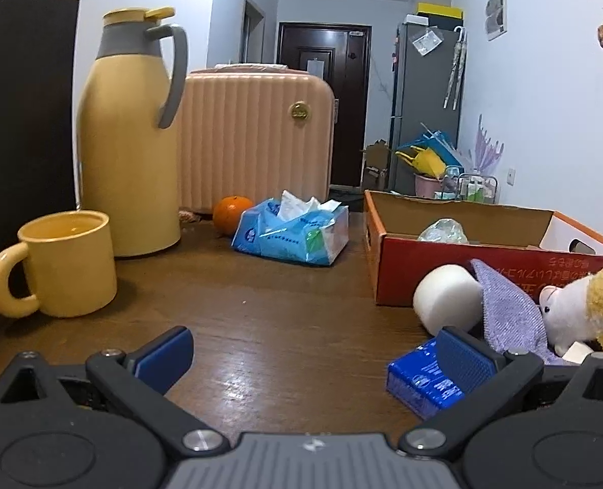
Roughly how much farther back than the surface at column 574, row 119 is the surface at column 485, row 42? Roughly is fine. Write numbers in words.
Ninety-seven centimetres
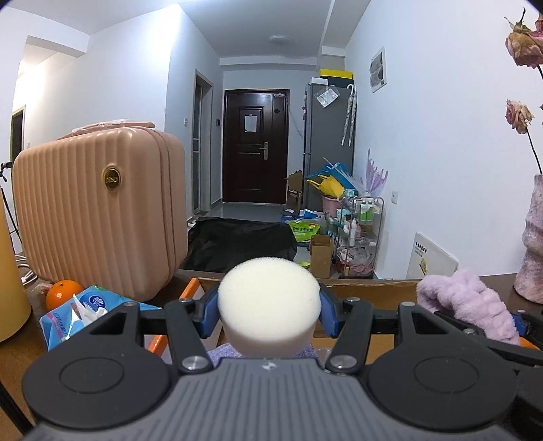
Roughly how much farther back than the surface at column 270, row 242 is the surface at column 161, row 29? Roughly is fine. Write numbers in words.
Eighty-seven centimetres
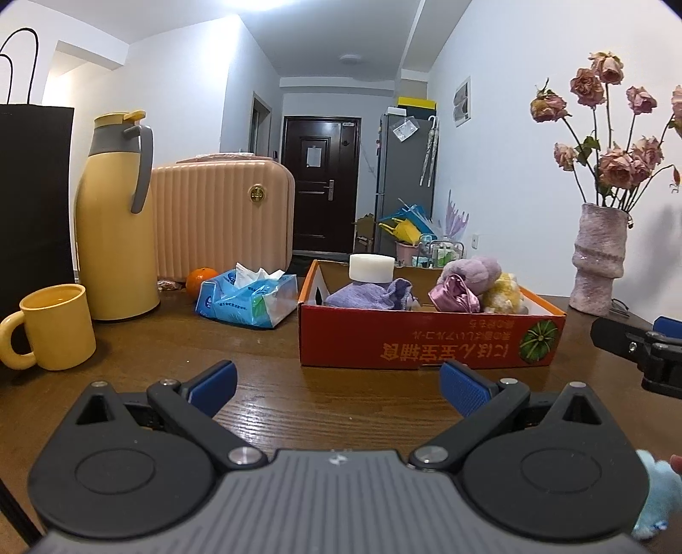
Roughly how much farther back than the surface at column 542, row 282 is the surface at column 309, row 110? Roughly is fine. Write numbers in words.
Three hundred twenty-two centimetres
